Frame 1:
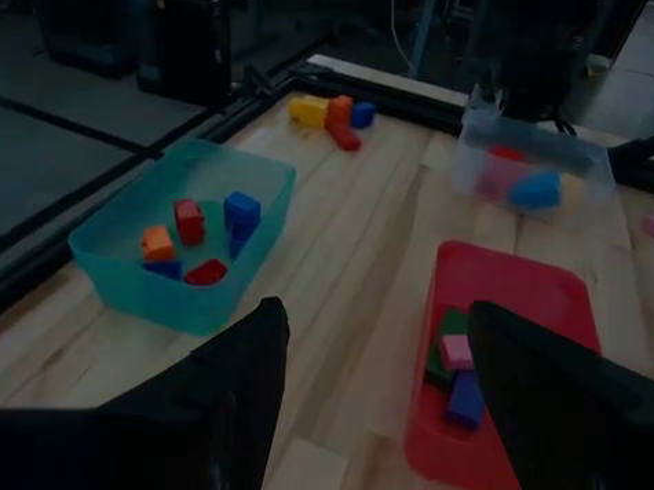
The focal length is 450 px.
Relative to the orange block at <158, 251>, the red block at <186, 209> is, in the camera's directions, 0.8 centimeters right, 3.9 centimeters up and 4.3 centimeters forward.
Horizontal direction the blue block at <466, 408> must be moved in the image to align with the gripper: left.
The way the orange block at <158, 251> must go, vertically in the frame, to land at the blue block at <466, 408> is down.
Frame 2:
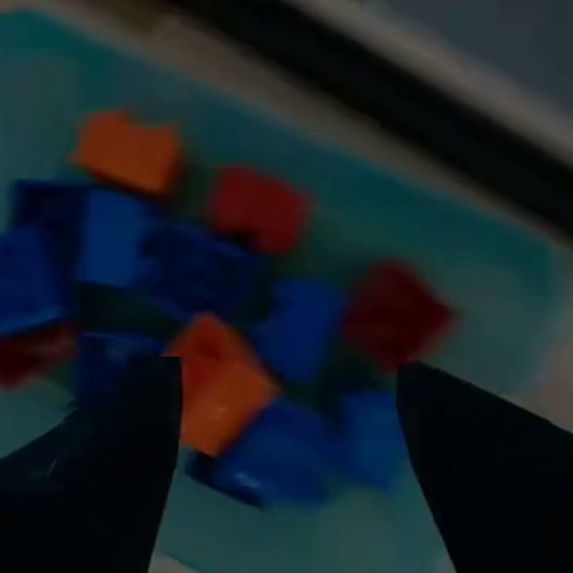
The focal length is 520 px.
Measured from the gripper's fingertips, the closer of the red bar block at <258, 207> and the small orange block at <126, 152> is the red bar block.
